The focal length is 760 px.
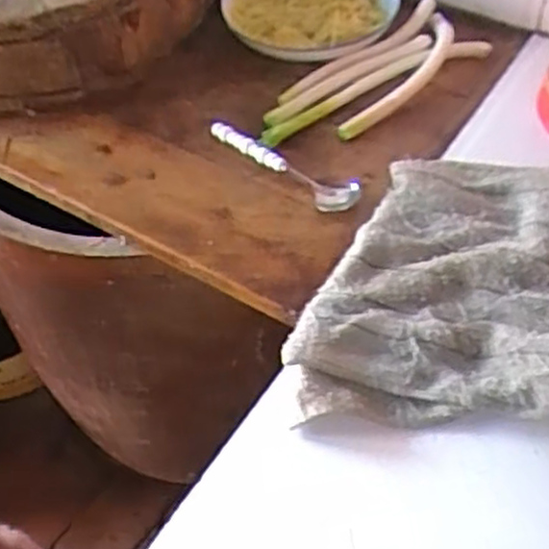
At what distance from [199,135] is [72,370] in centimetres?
31.0

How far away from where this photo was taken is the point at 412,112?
726 millimetres

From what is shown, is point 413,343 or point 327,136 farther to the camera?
point 327,136

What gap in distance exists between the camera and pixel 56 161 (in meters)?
0.709

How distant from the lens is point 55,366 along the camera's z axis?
2.828ft

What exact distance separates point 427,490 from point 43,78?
51.5cm

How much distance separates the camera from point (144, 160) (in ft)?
2.313

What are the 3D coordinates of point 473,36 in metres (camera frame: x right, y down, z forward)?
(0.203, -0.243, 0.779)

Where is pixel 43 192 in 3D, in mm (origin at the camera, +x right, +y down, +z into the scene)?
(-207, -73, 690)

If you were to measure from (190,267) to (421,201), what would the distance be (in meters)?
0.198

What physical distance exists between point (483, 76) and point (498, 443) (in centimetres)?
39.5

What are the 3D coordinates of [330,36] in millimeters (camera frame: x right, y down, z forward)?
(56, -241, 776)

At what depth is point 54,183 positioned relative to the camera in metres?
0.686

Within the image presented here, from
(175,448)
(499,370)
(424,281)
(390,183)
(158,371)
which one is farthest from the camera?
(175,448)

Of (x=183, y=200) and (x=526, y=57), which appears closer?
(x=183, y=200)

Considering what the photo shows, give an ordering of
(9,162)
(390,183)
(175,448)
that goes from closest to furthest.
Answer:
(390,183), (9,162), (175,448)

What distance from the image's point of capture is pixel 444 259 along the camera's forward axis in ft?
1.943

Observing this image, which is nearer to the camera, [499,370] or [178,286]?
[499,370]

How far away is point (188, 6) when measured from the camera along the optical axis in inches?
30.02

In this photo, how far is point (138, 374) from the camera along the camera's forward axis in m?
0.810

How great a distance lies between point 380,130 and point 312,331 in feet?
0.841

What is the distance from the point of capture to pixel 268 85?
75.9 centimetres

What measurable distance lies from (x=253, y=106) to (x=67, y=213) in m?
0.212
